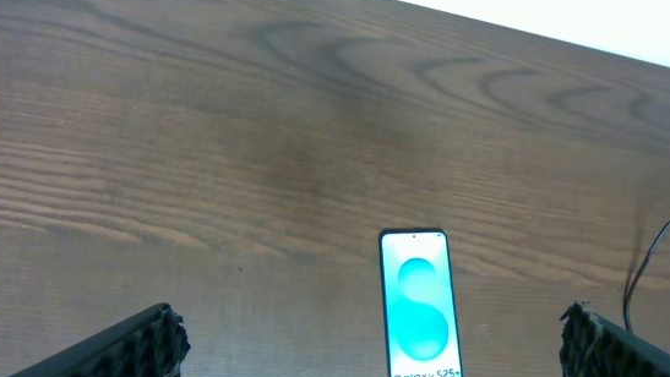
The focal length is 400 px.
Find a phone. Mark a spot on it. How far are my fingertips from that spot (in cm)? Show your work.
Where the fingertips would meet: at (374, 333), depth ≈ 9.5 cm
Phone: at (419, 307), depth ≈ 41.2 cm
Forward = object depth − fingertip depth = 41.2 − 9.5 = 31.7 cm
Right of the fingertips ≈ 4.4 cm
Down from the fingertips ≈ 8.6 cm
Distance = √(forward² + right² + down²) = √(31.7² + 4.4² + 8.6²) = 33.1 cm
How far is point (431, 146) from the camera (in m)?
0.477
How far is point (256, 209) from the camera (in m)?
0.406
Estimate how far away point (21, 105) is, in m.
0.382
